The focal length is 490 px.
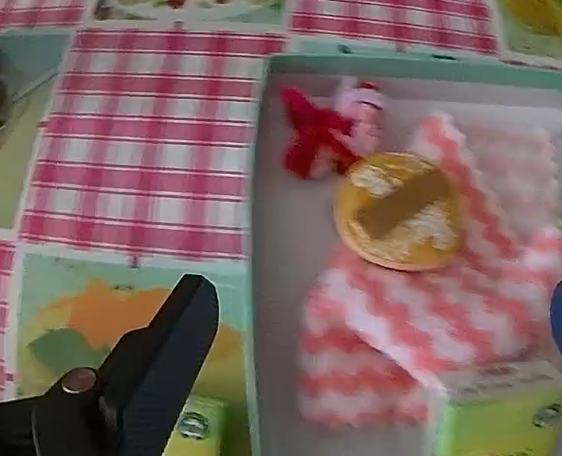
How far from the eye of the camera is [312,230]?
0.21 m

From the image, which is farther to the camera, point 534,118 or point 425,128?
point 534,118

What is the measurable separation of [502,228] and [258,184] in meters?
0.11

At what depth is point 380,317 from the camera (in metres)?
0.17

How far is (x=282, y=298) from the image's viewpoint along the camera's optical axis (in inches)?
7.90

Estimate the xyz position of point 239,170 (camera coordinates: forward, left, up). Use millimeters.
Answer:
(221, 19, 26)

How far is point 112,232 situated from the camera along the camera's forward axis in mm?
211

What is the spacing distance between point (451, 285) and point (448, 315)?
0.57 inches

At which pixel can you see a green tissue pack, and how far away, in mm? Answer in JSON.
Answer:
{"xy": [495, 447], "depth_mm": 144}

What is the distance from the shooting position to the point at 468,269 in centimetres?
18.5

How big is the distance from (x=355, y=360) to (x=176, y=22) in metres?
0.19

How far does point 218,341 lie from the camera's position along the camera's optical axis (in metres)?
0.20

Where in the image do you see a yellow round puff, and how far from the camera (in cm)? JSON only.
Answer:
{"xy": [400, 214], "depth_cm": 18.1}

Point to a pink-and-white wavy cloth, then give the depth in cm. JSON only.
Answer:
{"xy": [423, 321], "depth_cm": 16.5}

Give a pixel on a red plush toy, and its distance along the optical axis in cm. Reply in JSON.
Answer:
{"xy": [320, 131], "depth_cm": 20.5}

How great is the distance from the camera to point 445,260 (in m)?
0.18

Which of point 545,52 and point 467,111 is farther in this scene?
point 545,52

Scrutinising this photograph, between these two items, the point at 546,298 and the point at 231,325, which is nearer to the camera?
the point at 546,298

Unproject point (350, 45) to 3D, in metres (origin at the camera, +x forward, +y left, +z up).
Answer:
(0.243, -0.035, 0.097)

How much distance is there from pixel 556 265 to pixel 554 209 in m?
0.06

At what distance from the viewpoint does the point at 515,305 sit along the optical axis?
0.16 meters
